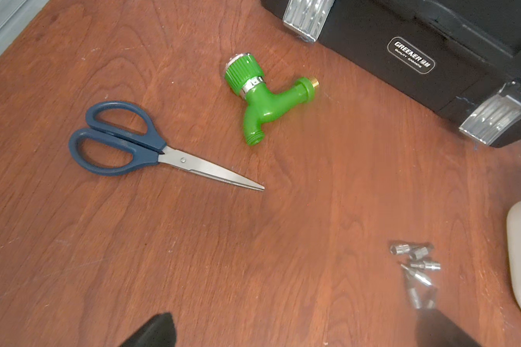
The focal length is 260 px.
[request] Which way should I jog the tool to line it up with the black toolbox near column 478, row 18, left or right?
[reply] right
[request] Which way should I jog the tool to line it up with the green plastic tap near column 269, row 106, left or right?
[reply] left
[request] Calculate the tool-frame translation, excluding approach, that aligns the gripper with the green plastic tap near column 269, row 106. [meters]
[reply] left: 0.030 m; up: 0.023 m
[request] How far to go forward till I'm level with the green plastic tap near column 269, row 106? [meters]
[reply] 0.207 m
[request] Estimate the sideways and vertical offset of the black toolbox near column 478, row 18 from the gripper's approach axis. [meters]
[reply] right: 0.176 m; up: 0.099 m
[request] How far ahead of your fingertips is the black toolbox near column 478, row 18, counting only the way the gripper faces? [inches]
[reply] 9.0 in
